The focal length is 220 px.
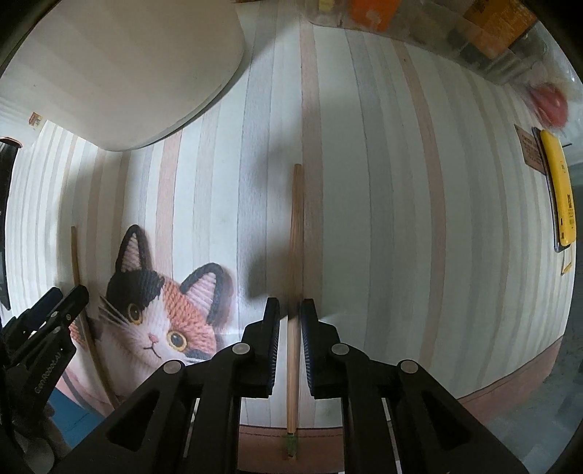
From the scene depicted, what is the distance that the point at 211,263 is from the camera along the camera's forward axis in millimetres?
124

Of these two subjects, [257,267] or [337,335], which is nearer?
[337,335]

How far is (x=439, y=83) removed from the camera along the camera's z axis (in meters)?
0.11

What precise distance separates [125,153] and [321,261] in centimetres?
16.3

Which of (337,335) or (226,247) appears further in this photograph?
(226,247)

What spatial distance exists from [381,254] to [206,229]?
0.10 metres

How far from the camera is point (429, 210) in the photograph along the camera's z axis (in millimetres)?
114

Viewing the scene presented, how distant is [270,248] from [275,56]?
0.14m

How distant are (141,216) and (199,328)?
0.08 metres

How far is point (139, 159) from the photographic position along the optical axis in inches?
4.95

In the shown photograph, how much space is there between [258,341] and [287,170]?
89 mm

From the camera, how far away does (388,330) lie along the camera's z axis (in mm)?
119

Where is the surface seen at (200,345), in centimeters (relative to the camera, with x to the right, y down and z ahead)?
(-5.8, 6.4, 12.6)

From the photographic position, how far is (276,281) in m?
0.12

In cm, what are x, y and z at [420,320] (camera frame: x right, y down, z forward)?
(8.1, 4.6, 11.8)

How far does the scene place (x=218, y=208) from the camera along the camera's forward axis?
0.12 metres

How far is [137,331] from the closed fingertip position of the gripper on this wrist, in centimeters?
11.8

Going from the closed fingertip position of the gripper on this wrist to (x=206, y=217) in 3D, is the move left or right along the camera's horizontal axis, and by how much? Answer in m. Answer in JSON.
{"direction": "left", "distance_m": 0.050}

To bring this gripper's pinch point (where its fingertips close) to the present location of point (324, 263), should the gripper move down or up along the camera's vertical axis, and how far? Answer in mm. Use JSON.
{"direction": "up", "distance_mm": 27}

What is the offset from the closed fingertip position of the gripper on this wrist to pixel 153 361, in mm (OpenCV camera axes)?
(-104, 49, 0)

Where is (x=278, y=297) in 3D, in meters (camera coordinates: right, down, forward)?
(-0.006, 0.028, 0.122)

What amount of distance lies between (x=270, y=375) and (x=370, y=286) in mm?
76

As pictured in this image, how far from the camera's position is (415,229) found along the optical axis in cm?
11.6

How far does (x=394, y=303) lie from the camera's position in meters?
0.12
